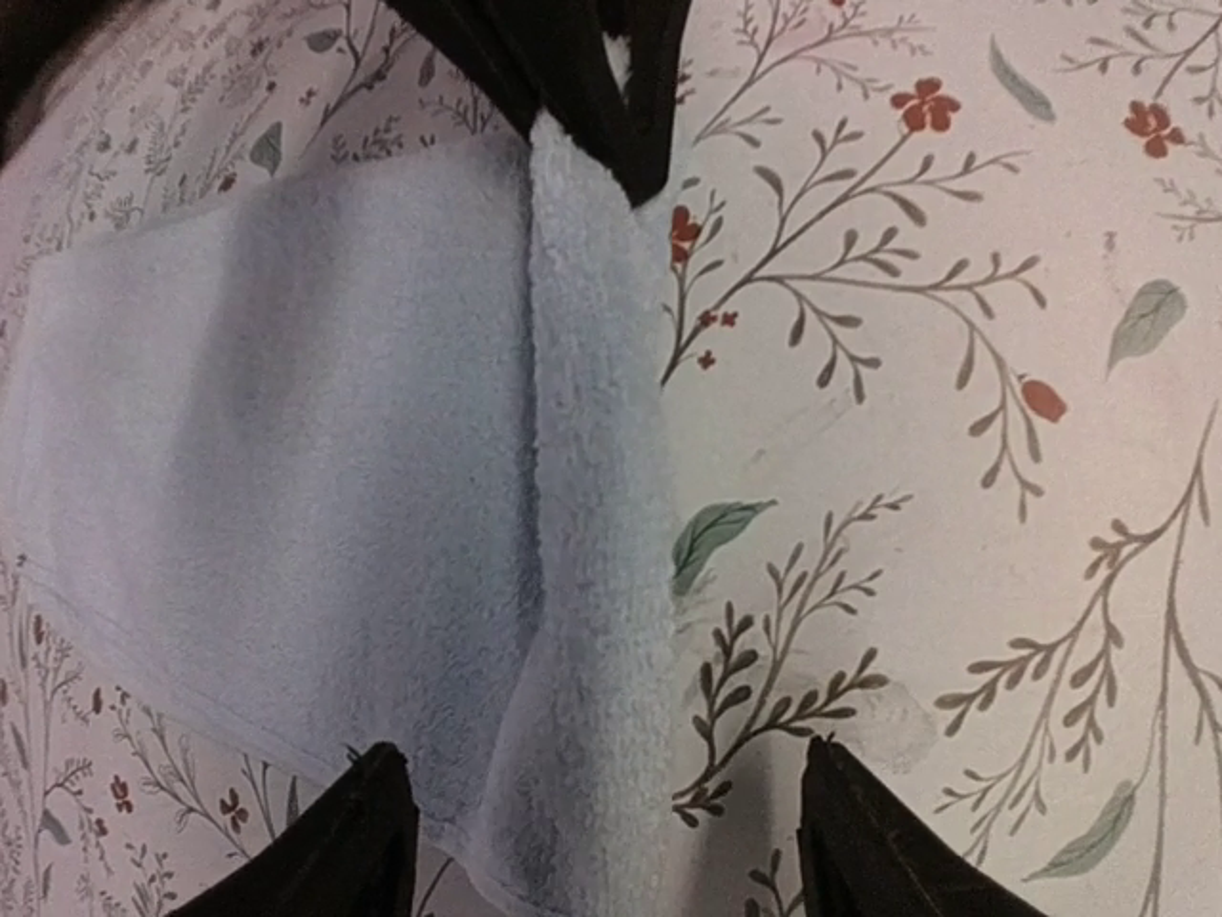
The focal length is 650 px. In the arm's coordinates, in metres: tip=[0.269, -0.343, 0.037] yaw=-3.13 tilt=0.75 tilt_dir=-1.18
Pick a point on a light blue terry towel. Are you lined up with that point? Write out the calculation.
Light blue terry towel: pixel (337, 469)
Where the gripper would land if it went straight down: (644, 752)
Offset right in the picture ≈ -0.085 m
Offset up in the picture ≈ 0.063 m
Picture right, in the arm's axes = (cos(yaw), sin(yaw)) = (cos(-3.13), sin(-3.13)) = (-1.000, -0.012)
Picture up, in the arm's axes = (-sin(yaw), cos(yaw)) = (0.012, -1.000)
Move = offset right * picture right + offset up * picture up = -0.085 * (-1.000, -0.012) + 0.063 * (0.012, -1.000) = (0.086, -0.062) m
New position = tip + move = (0.269, -0.343) + (0.086, -0.062) = (0.355, -0.405) m
Length of the move = sqrt(0.086^2 + (-0.062)^2) = 0.106 m
Lined up (within 0.02 m)? 0.106 >= 0.02, so no
